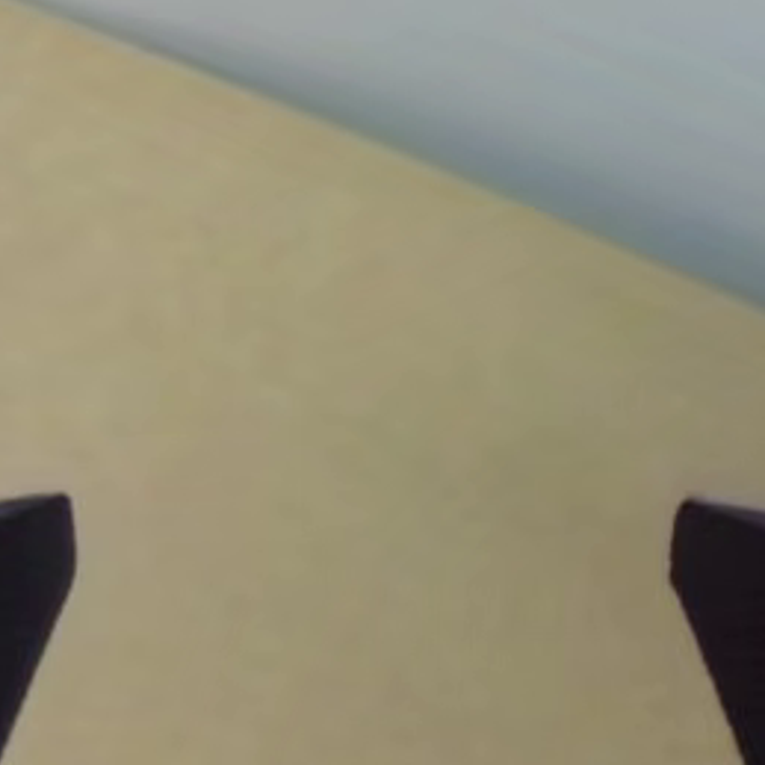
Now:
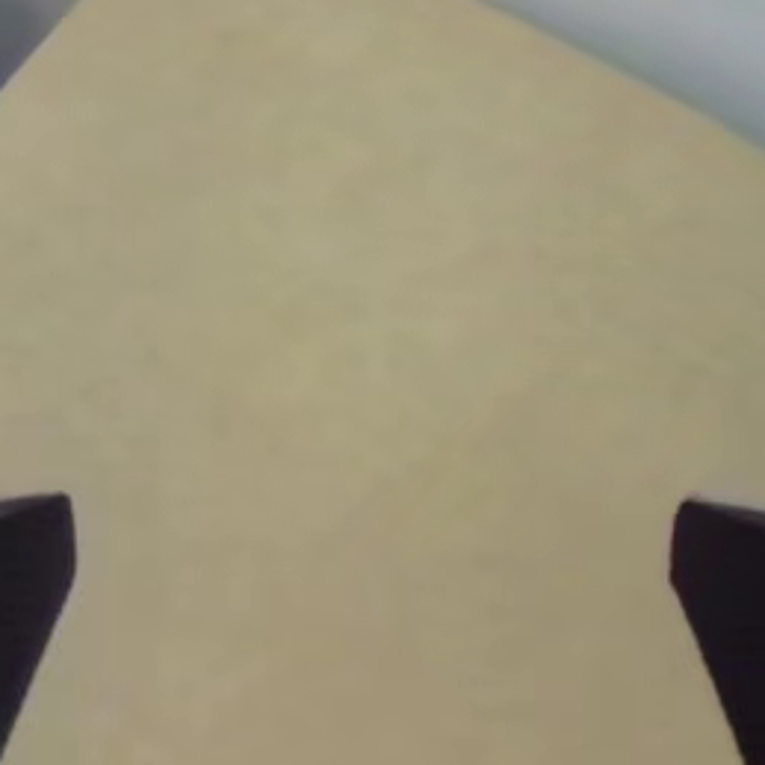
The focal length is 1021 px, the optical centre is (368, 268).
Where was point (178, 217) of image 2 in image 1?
out of view
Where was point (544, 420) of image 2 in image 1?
[204, 496]
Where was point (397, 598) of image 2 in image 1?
[52, 689]
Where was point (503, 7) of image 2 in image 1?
[181, 54]
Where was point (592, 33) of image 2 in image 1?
[274, 74]
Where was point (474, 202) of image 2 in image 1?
[132, 269]
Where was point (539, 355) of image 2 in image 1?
[198, 428]
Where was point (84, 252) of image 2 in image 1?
out of view
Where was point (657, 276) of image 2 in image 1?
[333, 330]
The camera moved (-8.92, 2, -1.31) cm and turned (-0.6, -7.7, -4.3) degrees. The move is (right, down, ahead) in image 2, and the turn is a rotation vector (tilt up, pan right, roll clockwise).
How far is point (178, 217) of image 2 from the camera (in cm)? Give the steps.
Same point in image 1: out of view, so can't triangulate
Estimated depth ≈ 41.8 cm
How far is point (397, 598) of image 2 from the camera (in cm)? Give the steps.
Same point in image 1: (52, 689)
Lens distortion: too large to triangulate
Estimated depth ≈ 35.8 cm
